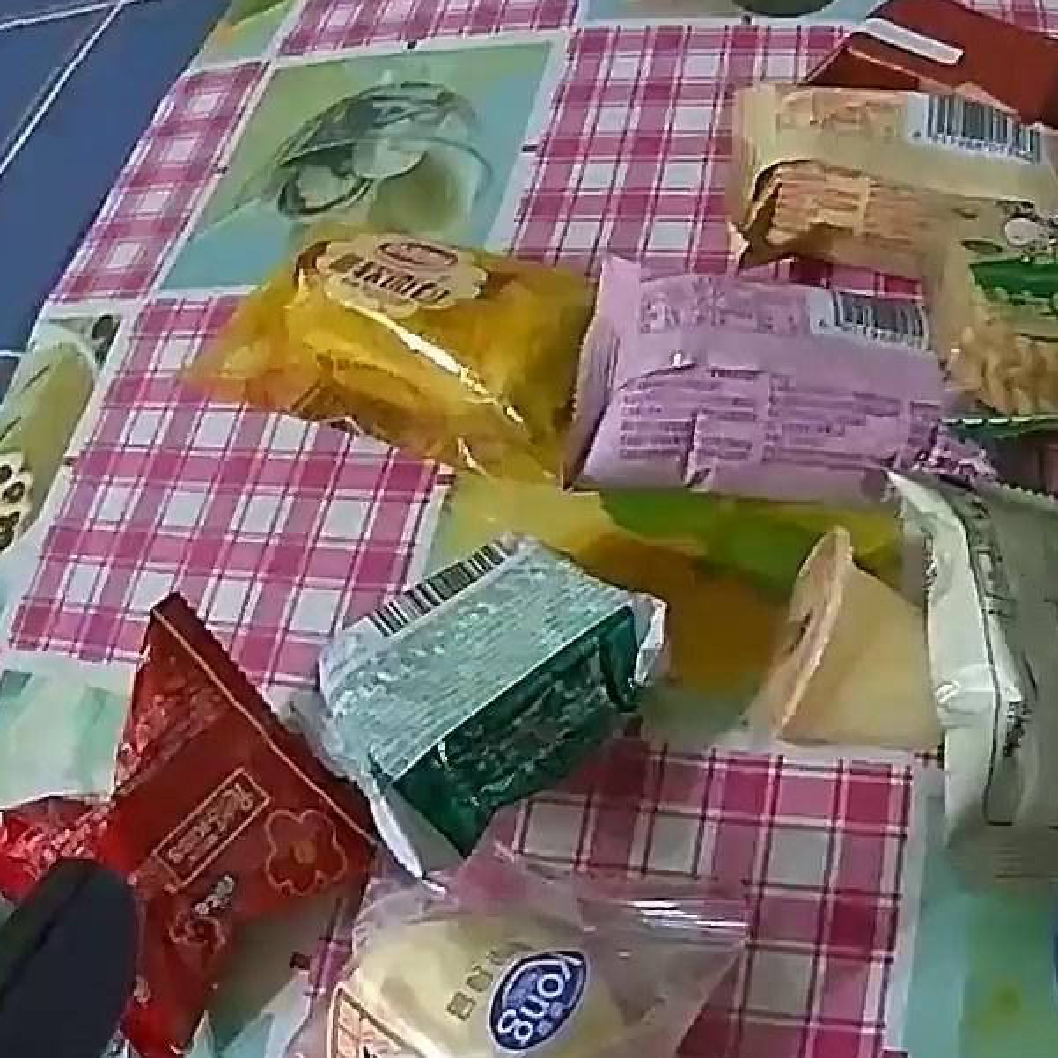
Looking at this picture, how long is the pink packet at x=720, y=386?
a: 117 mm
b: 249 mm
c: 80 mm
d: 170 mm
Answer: c: 80 mm
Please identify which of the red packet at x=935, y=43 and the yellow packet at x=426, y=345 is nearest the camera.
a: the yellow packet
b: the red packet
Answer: a: the yellow packet
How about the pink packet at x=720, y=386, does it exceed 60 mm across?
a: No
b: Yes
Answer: a: No
